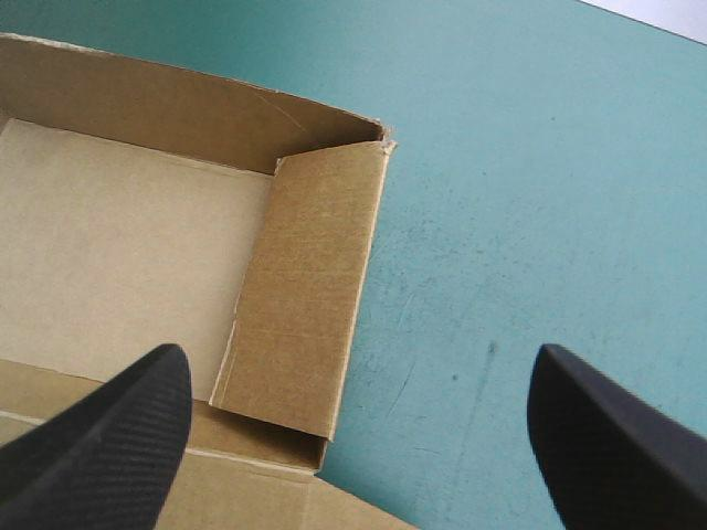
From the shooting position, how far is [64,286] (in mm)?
392

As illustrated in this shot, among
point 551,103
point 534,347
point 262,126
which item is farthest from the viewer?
point 551,103

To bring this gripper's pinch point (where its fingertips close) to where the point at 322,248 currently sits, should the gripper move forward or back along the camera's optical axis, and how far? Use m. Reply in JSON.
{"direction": "forward", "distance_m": 0.205}

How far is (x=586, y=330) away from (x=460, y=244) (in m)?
0.117

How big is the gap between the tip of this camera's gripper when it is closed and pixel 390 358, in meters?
0.288

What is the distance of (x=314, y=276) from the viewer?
32.4 centimetres

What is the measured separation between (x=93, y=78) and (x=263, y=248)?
0.154 m

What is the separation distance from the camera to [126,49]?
456mm

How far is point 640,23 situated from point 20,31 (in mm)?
557

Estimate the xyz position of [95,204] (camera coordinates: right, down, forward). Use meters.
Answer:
(-0.193, -0.026, 0.413)

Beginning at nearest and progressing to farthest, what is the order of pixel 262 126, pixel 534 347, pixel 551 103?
pixel 262 126 → pixel 534 347 → pixel 551 103

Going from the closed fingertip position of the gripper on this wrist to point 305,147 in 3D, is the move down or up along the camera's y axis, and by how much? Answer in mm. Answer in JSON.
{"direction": "up", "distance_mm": 97}

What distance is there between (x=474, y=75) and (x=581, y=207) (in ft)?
0.488

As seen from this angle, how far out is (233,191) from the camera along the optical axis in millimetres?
430

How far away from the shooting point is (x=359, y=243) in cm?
30.1

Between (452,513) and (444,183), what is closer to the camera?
(452,513)

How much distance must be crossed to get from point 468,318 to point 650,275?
0.521 feet

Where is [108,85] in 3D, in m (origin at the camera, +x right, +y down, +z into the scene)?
(-0.159, -0.100, 0.358)

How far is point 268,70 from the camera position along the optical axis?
18.39 inches

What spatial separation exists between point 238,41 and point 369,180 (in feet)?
0.765

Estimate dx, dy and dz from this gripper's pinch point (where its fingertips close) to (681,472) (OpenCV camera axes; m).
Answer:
(0.042, -0.001, -0.050)

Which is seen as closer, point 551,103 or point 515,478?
point 515,478

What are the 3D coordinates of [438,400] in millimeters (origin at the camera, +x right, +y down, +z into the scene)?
(62, 117, 398)

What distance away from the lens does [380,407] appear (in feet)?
1.287

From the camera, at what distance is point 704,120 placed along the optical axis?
50.4 cm

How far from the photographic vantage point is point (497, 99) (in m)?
0.486

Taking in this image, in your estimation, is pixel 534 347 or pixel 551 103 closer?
pixel 534 347
